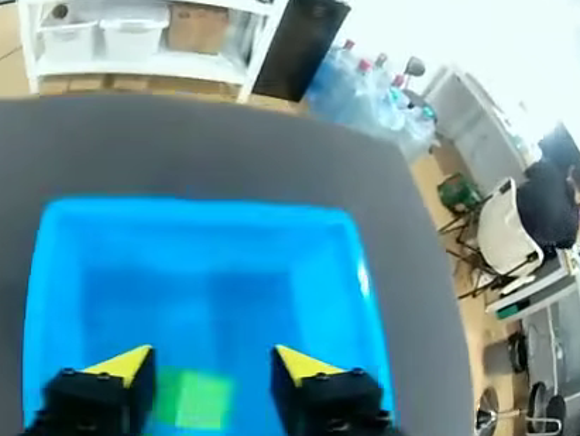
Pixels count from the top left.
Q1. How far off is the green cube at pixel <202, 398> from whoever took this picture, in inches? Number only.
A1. 5.9

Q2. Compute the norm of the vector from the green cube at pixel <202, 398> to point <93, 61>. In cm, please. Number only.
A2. 150.9

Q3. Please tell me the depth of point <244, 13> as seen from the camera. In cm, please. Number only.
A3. 143.1

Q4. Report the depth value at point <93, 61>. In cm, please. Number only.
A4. 104.8

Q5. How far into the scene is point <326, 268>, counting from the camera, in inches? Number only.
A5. 7.3

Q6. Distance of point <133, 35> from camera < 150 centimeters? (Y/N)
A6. Y

